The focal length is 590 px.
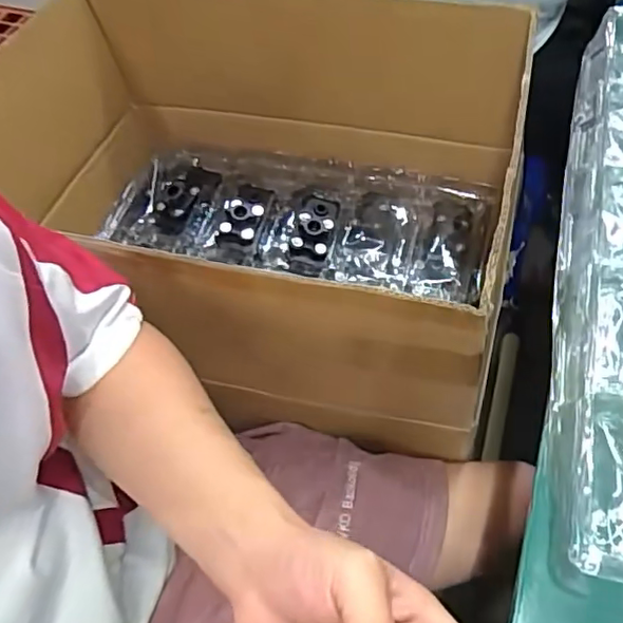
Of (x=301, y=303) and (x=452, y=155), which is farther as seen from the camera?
(x=452, y=155)

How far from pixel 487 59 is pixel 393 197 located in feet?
0.819

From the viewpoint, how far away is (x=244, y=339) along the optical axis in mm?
521

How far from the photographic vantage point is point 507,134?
2.356 ft

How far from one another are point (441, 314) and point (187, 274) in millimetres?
198

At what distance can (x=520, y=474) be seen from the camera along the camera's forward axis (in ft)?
1.976

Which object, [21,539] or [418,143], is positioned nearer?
[21,539]

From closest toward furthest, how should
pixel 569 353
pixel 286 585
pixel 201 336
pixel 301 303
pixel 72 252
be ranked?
pixel 286 585 → pixel 569 353 → pixel 72 252 → pixel 301 303 → pixel 201 336

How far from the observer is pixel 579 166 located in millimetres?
444

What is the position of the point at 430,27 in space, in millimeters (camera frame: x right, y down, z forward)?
(130, -311, 629)

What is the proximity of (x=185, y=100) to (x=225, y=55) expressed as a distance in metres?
0.108

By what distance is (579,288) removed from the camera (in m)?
0.381

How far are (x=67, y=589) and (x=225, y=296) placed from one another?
223 mm

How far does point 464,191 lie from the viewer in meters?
0.796

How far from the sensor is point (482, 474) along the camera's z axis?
0.603m

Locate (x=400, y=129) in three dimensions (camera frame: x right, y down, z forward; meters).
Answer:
(0.120, -0.245, 0.778)

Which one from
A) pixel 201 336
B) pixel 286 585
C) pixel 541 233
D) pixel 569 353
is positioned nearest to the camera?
pixel 286 585

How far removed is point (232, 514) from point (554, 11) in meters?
0.822

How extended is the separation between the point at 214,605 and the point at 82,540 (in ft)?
0.415

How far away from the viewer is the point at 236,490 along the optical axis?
318mm

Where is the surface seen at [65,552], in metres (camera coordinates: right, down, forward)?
(-0.160, 0.159, 0.420)

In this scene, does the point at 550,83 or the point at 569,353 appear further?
the point at 550,83

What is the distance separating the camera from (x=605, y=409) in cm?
34.8
